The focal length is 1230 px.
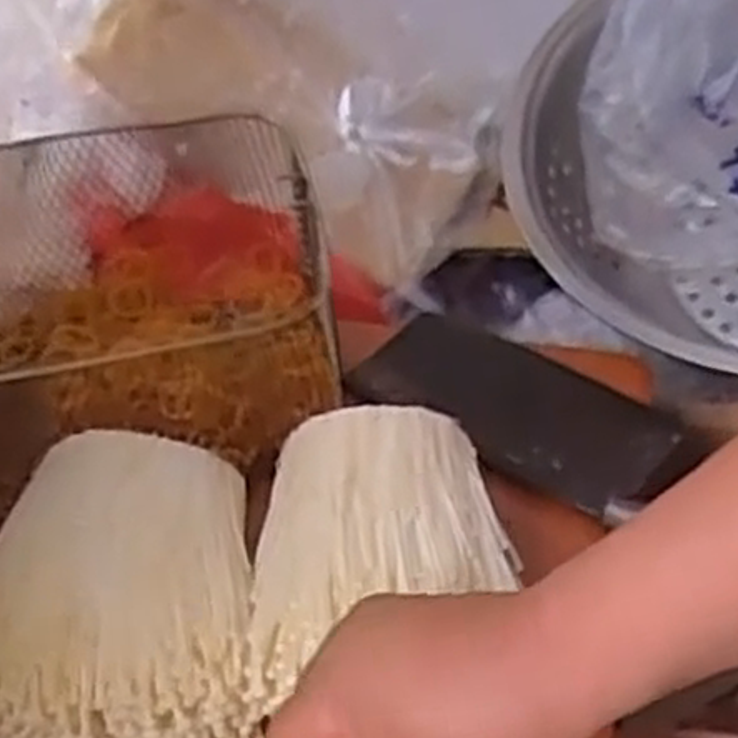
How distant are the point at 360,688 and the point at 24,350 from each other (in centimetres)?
37.8

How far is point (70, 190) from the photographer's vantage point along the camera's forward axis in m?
0.698

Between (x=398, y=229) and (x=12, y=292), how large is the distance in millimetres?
261

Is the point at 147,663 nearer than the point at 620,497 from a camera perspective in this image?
Yes

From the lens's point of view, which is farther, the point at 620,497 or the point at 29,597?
the point at 620,497

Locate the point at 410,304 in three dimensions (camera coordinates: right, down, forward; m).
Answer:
(0.028, -0.042, 0.803)

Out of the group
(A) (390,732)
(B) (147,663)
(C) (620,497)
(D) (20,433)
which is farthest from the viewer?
(D) (20,433)

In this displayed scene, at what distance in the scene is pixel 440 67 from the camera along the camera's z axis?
88.2 cm

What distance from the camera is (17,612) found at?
0.497 m

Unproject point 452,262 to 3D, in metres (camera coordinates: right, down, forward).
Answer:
(0.061, -0.077, 0.882)

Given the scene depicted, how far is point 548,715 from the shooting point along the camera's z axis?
1.227ft

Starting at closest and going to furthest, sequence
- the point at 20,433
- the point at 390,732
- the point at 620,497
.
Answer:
the point at 390,732, the point at 620,497, the point at 20,433

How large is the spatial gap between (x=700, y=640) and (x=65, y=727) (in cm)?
25.7

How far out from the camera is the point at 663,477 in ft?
1.941

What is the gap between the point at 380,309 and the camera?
0.793m

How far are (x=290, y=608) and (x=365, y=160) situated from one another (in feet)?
1.421

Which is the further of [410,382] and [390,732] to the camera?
[410,382]

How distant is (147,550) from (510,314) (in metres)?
0.446

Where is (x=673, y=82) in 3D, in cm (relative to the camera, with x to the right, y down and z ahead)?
(18.2, -17.1, 72.0)

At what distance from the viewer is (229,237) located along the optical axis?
2.411 ft

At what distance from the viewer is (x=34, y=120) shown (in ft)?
2.491

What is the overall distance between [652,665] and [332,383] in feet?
1.007

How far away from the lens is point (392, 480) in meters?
0.506
